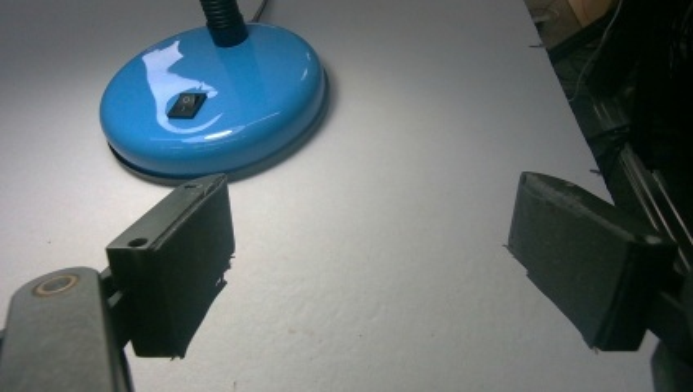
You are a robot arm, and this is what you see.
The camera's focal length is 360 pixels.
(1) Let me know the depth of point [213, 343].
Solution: Approximately 14.0 cm.
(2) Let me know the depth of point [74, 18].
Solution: Approximately 34.1 cm.
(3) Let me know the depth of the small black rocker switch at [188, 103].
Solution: Approximately 19.7 cm.
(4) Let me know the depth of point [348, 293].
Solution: Approximately 15.0 cm.
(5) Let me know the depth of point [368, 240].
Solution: Approximately 16.5 cm.
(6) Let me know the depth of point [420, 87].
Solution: Approximately 23.6 cm.
